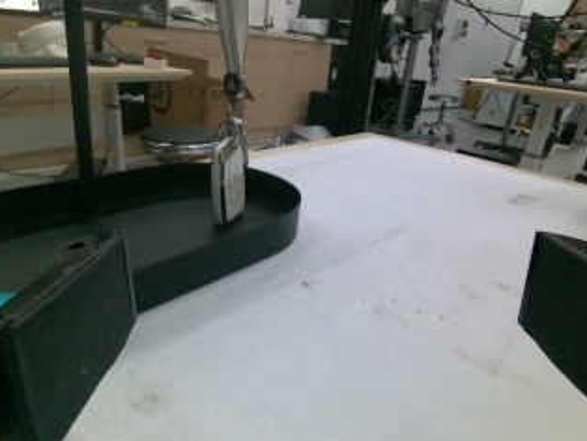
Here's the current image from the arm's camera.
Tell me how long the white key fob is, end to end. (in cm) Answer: 6.9 centimeters
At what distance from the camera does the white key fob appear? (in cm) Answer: 32.3 centimeters
